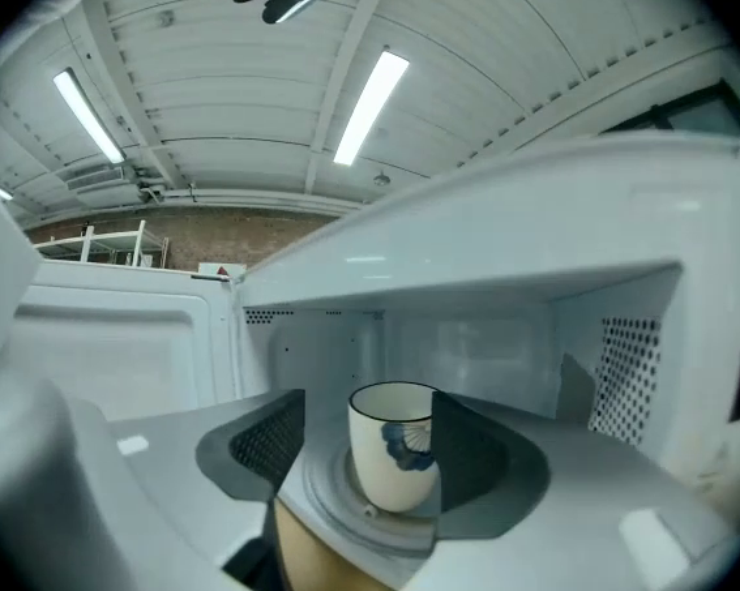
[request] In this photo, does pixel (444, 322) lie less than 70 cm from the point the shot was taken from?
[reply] yes
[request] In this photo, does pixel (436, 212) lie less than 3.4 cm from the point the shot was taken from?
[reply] no
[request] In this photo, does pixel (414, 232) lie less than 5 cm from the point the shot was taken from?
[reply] no
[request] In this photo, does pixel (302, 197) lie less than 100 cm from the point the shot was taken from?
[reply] no
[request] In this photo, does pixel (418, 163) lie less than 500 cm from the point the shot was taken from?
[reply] yes
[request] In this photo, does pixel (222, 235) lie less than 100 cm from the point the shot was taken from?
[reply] no
